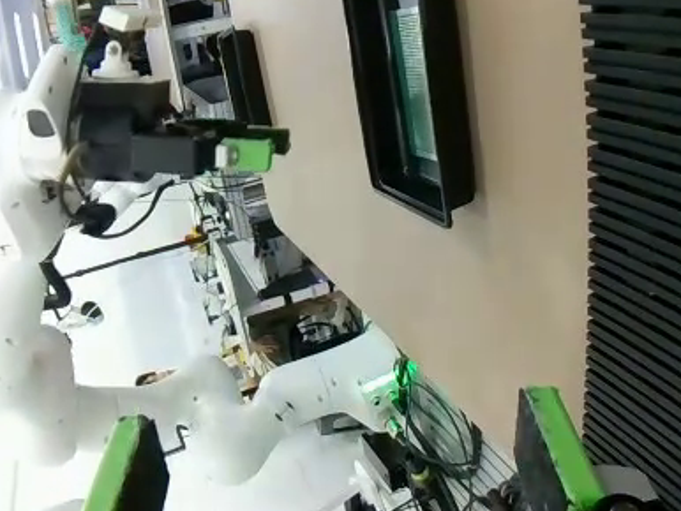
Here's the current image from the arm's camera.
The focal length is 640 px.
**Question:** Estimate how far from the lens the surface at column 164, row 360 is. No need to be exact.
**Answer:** 2743 mm

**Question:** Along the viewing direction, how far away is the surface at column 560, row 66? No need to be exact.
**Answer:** 319 mm

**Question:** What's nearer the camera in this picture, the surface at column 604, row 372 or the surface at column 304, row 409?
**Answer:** The surface at column 604, row 372

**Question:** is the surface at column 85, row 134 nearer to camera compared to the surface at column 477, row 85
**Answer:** Nope

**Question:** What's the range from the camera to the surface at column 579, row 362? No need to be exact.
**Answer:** 380 mm

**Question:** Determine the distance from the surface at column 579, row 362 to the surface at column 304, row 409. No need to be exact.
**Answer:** 777 mm

